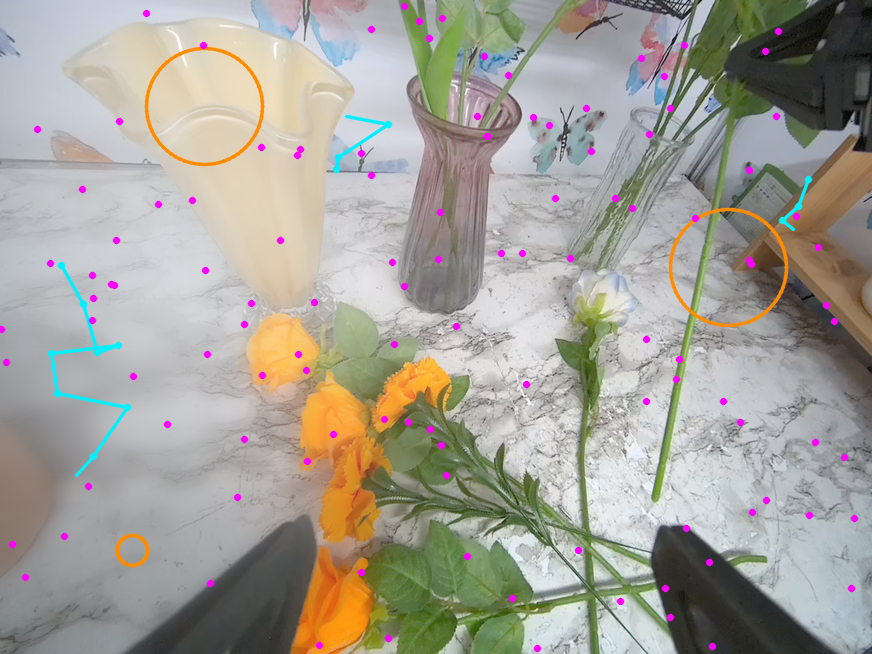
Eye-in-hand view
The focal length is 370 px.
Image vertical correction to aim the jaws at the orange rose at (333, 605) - Down.
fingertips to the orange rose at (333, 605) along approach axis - 2.7 in.
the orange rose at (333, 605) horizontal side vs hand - Left.
